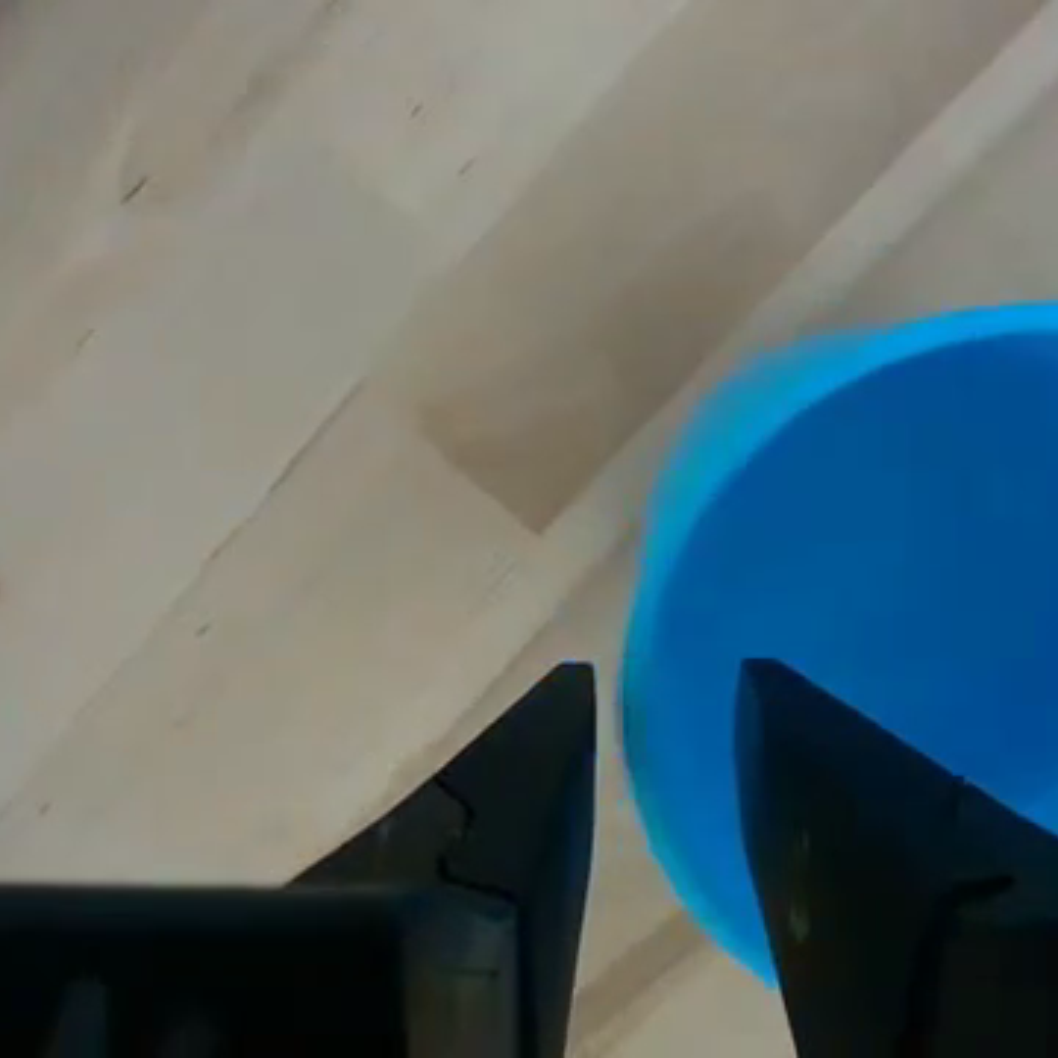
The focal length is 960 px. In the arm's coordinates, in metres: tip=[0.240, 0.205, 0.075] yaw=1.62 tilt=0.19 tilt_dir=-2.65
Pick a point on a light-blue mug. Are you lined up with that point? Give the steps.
Light-blue mug: pixel (959, 583)
Going straight down, the gripper lands at: (671, 554)
Offset right in the image ≈ 0.054 m
Offset up in the image ≈ -0.003 m
Image right, in the arm's axes = (cos(yaw), sin(yaw)) = (cos(1.62), sin(1.62)) = (-0.049, 0.999)
Image up, in the arm's axes = (-sin(yaw), cos(yaw)) = (-0.999, -0.049)
Move = offset right × image right + offset up × image up = 0.054 × (-0.049, 0.999) + (-0.003) × (-0.999, -0.049) = (0.000, 0.054) m
Target = tip + move = (0.240, 0.205) + (0.000, 0.054) = (0.240, 0.259) m
Length of the move = √(0.000² + 0.054²) = 0.054 m
Lined up (within 0.02 m)? 0.054 ≥ 0.02, so no
